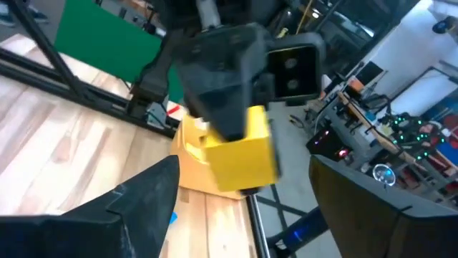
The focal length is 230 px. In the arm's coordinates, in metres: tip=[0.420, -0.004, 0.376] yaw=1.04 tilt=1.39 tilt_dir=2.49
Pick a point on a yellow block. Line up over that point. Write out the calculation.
Yellow block: pixel (240, 152)
Going straight down, the gripper lands at: (250, 167)
Gap right in the image ≈ -0.008 m
Gap up in the image ≈ 0.001 m
Image right, in the arm's axes = (cos(yaw), sin(yaw)) = (cos(1.04), sin(1.04)) = (0.506, 0.862)
Image up, in the arm's axes = (-sin(yaw), cos(yaw)) = (-0.862, 0.506)
Move = gap right × image right + gap up × image up = -0.008 × (0.506, 0.862) + 0.001 × (-0.862, 0.506) = (-0.005, -0.006) m
Target = tip + move = (0.420, -0.004) + (-0.005, -0.006) = (0.415, -0.010) m
Distance to move = √((-0.005)² + (-0.006)²) = 0.008 m
Lined up to begin with (within 0.02 m)? 0.008 < 0.02, so yes
